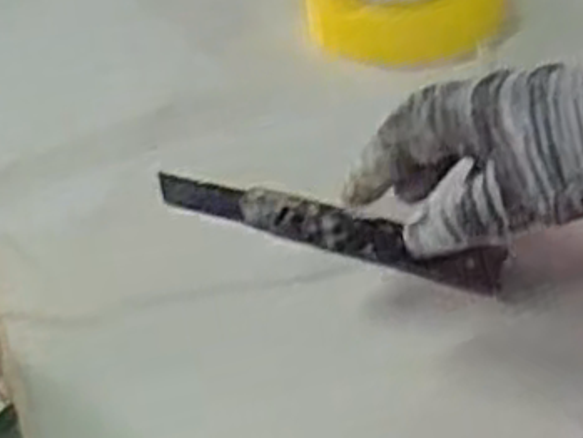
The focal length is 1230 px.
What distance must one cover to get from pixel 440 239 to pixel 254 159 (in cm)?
17.1

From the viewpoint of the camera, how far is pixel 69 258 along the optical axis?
2.056 ft

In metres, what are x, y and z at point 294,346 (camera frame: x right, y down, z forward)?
(0.002, 0.059, 0.562)

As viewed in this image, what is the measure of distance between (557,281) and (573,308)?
2.0cm

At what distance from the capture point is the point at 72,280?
615 mm

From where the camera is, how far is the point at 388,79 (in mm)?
712

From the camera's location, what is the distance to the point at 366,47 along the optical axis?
71.8cm

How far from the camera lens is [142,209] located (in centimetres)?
65.1

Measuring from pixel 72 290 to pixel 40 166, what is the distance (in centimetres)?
11.2

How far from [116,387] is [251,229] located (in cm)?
11.7

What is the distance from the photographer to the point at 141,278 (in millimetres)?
609

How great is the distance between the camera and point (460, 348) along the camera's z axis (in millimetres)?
547

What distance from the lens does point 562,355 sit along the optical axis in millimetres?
540

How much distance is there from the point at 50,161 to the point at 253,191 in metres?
0.14

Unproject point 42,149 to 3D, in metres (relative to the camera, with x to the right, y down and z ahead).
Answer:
(-0.142, -0.040, 0.707)

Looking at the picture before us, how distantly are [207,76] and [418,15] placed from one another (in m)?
0.13

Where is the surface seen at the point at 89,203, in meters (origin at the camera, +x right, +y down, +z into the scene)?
(-0.108, -0.008, 0.660)

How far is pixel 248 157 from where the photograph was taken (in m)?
0.66
